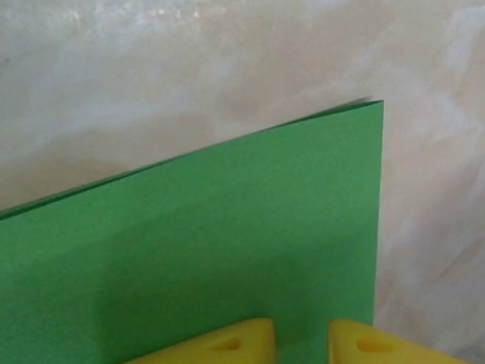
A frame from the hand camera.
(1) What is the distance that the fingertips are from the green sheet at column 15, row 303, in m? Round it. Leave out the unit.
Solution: 0.05
